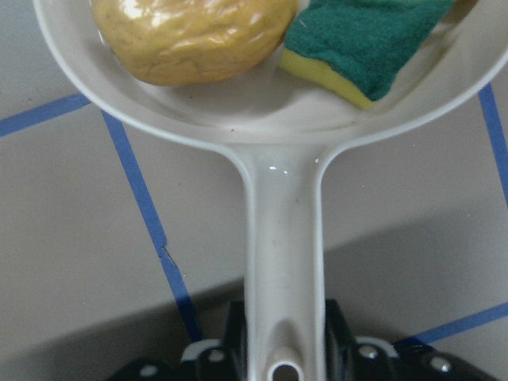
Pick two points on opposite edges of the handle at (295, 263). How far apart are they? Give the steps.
True size ≈ 2.8 cm
Opposite edges: (247, 263), (322, 263)
Apparent size = 322 − 247 = 75 px
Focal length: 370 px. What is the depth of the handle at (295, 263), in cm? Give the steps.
Depth = focal length × true size ÷ apparent size = 370 × 2.8 ÷ 75 = 13.8 cm
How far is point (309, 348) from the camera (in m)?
0.14
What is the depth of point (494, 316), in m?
0.26
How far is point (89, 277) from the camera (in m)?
0.25
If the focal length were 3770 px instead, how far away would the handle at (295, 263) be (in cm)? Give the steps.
Depth = focal length × true size ÷ apparent size = 3770 × 2.8 ÷ 75 = 140.7 cm
